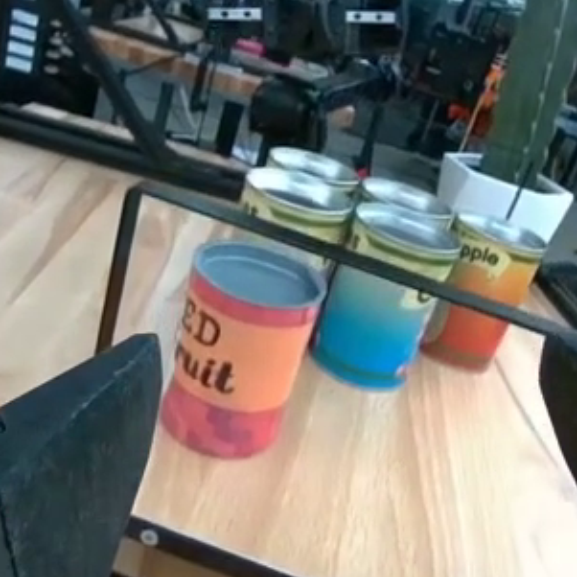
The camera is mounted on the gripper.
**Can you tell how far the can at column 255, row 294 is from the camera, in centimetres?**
Depth: 26.2 centimetres.

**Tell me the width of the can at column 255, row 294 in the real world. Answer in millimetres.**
Something like 56 millimetres.

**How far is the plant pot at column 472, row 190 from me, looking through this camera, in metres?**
0.630 metres from the camera.

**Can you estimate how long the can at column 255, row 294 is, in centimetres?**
Roughly 9.9 centimetres.

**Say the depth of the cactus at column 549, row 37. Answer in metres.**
It's 0.601 metres away.

